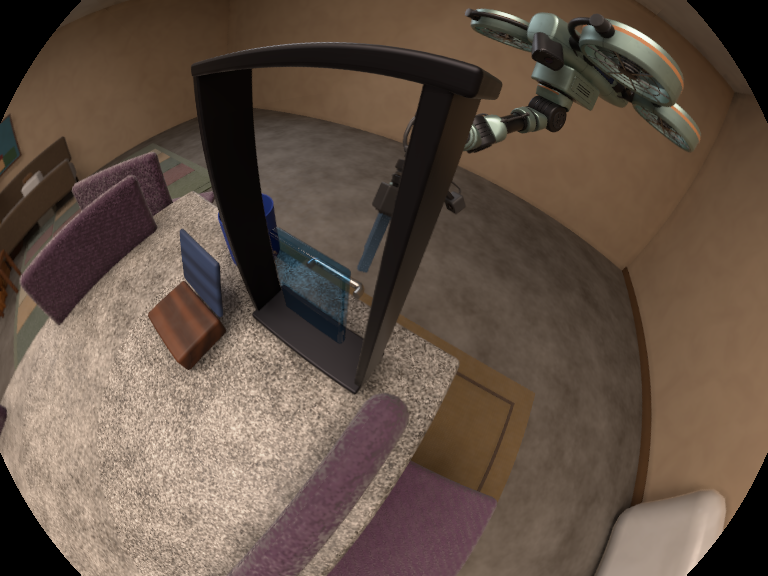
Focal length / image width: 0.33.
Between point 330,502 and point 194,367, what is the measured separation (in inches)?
15.35

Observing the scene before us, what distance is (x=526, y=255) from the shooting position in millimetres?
2032

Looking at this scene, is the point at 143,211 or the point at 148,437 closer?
the point at 148,437

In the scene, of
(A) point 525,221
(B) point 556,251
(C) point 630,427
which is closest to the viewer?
(C) point 630,427

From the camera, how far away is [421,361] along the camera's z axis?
1.550 feet

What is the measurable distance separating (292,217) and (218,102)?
1744 millimetres

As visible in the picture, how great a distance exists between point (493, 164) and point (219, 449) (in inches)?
137.21

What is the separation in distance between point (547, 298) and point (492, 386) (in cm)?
101.1

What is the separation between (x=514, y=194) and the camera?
2.834 m

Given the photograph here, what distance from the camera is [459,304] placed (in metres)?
1.549

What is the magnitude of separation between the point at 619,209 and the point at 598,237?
1.662 feet

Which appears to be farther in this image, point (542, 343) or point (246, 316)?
point (542, 343)

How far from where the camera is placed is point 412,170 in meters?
0.117

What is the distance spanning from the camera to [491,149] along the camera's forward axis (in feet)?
8.588

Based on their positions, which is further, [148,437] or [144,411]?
[144,411]

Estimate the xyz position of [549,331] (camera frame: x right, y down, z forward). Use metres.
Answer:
(1.202, 0.316, 1.538)

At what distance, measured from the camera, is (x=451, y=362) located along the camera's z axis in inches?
18.91

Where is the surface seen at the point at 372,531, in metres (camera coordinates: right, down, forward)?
(-0.028, 0.595, 0.410)

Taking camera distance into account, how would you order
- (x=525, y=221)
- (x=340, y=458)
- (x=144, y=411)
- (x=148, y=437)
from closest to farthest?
1. (x=340, y=458)
2. (x=148, y=437)
3. (x=144, y=411)
4. (x=525, y=221)

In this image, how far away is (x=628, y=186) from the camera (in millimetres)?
1802

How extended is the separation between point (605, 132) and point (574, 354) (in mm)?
2473

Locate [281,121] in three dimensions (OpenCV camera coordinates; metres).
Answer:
(-1.708, -2.774, 3.314)

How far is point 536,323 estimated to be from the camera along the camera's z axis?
5.126 ft
